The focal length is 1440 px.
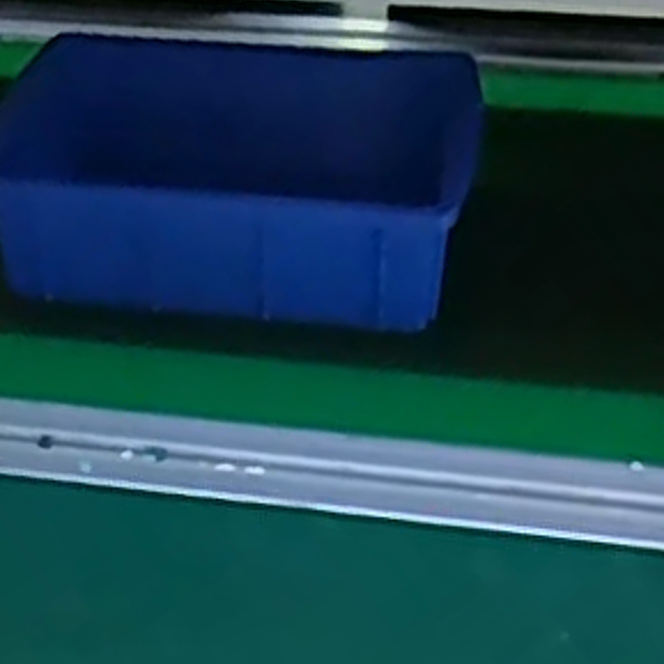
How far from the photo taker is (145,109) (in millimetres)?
655

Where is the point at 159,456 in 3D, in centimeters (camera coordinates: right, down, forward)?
(-6.6, 4.7, 54.3)

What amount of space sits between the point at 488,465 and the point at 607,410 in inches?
2.57

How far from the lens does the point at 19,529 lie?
507 mm

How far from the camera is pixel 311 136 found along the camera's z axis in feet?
2.17

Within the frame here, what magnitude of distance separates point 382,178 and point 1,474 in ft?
0.77

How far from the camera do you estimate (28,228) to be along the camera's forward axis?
59.3 cm

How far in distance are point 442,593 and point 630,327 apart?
369 millimetres

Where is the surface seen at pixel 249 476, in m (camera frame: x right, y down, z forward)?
(-0.031, 0.054, 0.533)

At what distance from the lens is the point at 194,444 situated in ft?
1.81

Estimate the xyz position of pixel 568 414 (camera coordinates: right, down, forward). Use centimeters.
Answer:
(9.3, 3.3, 58.0)

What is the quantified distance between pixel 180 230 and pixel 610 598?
0.745ft

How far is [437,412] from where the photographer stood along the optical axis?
1.899 feet

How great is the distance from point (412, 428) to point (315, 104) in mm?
167

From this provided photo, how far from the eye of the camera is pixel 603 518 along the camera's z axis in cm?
51.9

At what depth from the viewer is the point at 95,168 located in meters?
0.65

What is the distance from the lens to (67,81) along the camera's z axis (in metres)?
0.64
